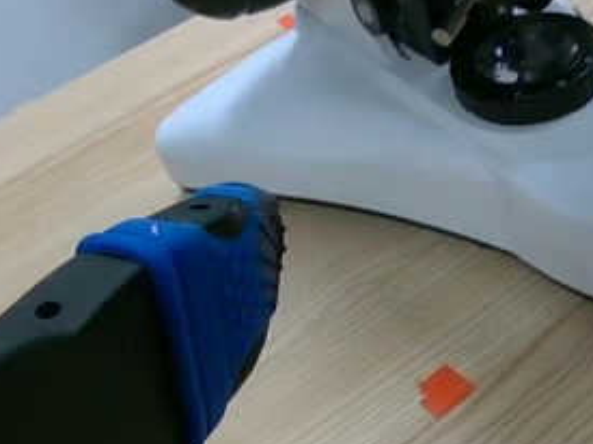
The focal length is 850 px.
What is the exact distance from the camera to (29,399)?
0.087 meters

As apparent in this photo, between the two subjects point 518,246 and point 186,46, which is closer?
point 518,246

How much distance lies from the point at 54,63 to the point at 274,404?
3.766ft

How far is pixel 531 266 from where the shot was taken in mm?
345

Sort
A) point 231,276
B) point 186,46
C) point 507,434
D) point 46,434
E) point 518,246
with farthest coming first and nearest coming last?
1. point 186,46
2. point 518,246
3. point 507,434
4. point 231,276
5. point 46,434

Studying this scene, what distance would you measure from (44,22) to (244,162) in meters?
1.041

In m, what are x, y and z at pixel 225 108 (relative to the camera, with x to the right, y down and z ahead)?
(-0.034, -0.056, 0.433)

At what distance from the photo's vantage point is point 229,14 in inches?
15.25

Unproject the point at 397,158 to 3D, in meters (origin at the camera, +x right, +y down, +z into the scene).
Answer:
(0.044, -0.027, 0.366)

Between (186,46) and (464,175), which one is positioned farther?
(186,46)

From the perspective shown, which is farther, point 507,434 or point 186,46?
point 186,46

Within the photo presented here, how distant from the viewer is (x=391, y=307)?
377 millimetres

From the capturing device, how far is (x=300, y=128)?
40.4 cm

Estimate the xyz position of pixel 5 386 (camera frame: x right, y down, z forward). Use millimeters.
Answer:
(-26, 15, 84)

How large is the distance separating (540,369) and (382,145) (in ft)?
0.388

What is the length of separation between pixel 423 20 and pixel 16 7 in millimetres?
1105

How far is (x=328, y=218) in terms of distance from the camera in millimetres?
431

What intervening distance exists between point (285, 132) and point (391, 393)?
13.6 centimetres

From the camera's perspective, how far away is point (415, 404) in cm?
33.8

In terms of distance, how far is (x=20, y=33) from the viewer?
1.353 metres

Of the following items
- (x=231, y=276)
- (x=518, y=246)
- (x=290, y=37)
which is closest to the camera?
(x=231, y=276)

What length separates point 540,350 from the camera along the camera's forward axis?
33.4 cm

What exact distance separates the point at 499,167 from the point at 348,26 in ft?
0.370
